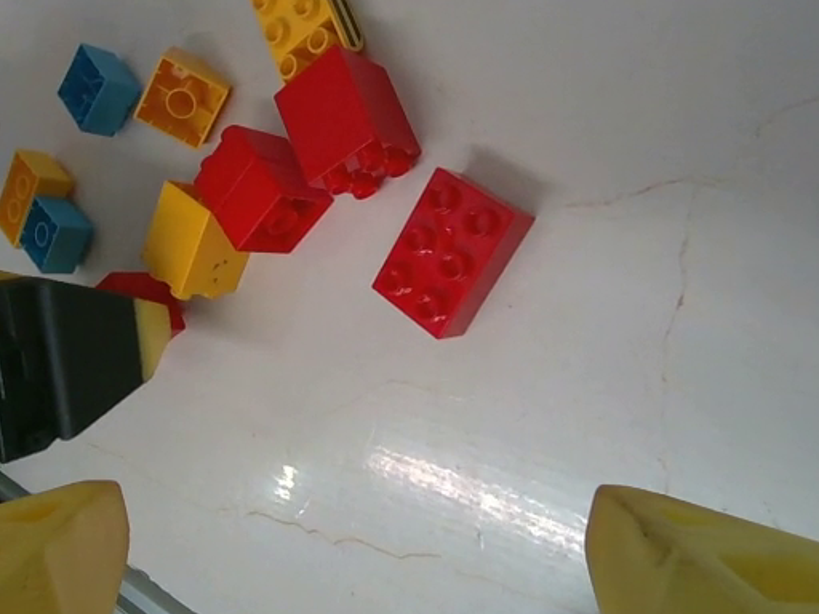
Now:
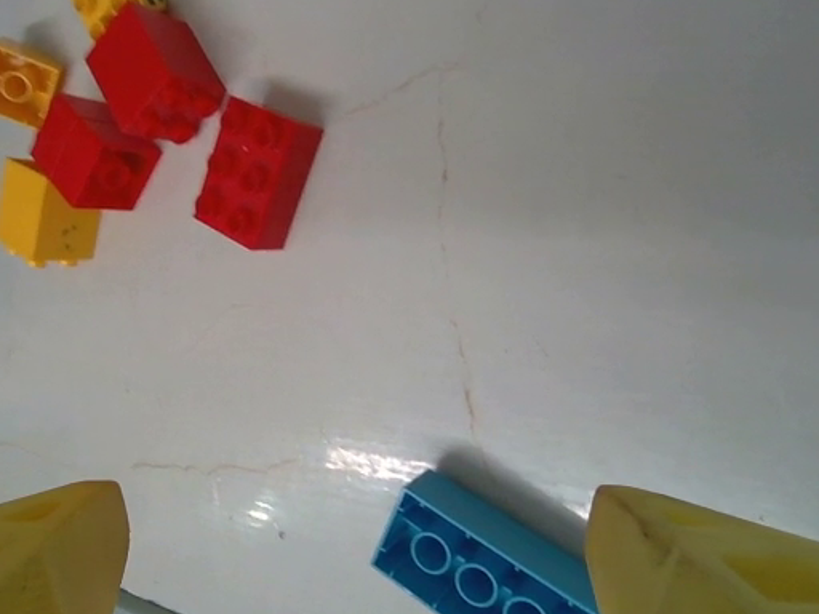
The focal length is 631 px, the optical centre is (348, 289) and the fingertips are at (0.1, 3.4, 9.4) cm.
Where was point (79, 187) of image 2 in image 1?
[247, 232]
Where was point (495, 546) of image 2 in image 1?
out of view
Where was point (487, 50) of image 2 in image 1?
[762, 172]
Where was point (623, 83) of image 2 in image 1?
out of view
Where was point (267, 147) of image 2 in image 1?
[478, 237]
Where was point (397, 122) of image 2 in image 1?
[630, 228]
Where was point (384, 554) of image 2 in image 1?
out of view
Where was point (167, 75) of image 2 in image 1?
[370, 136]
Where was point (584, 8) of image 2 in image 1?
out of view
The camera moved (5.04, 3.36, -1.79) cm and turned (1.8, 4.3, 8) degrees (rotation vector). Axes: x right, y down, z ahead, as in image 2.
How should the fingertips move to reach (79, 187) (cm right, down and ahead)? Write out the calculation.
Match in image 1: (247, 232)
Lens distortion: small
Corrected for the turn = (247, 232) rotated by (-1.8, -4.3, -8) degrees = (192, 269)
Disparity in x = 192 - 79 = 113 px
Pixels from centre = 192 - 348 = -156 px
Depth = (focal length × move right - pixels from centre × move ahead) / disparity = (631 × 5.04 - (-156) × (-1.79)) / 113 = (3180.24 - 279.24) / 113 = 2901 / 113 = 25.7 cm
Right of the camera ≈ -11.1 cm
Down from the camera ≈ -4.2 cm
Offset = (right, down, depth) - fingertips = (-11.1, -4.2, 25.7) - (0.1, 3.4, 9.4) = (-11.2, -7.6, 16.3) cm
Would closing now pinch that exact spot? no
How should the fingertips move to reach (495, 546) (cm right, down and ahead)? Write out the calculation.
Match in image 1: out of view, so can't triangulate
Depth ≈ 18.0 cm
Right of the camera = (x - centre x) × depth / focal length = (495 - 348) × 18.0 / 631 = 4.2 cm
Down from the camera = (y - centre y) × depth / focal length = (546 - 289) × 18.0 / 631 = 7.3 cm
Offset = (right, down, depth) - fingertips = (4.2, 7.3, 18.0) - (0.1, 3.4, 9.4) = (4.1, 3.9, 8.6) cm
Would closing now pinch that exact spot? no
